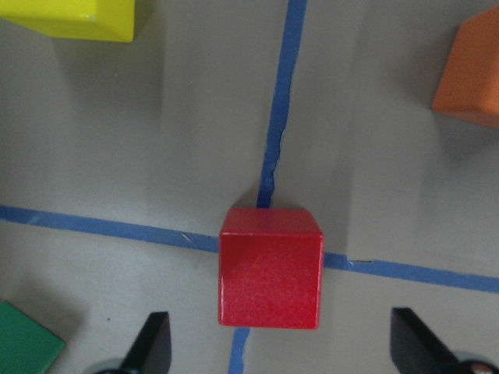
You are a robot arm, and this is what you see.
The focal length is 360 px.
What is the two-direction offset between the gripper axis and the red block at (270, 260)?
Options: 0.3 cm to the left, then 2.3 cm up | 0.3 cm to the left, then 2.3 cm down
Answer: 0.3 cm to the left, then 2.3 cm up
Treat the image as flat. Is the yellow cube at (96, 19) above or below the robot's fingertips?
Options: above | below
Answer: above
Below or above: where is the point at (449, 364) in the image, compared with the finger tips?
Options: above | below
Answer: below
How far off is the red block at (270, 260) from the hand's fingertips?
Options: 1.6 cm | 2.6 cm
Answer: 2.6 cm
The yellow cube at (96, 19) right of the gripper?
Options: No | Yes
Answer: No
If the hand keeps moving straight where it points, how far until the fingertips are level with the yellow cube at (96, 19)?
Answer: 1.2 cm.
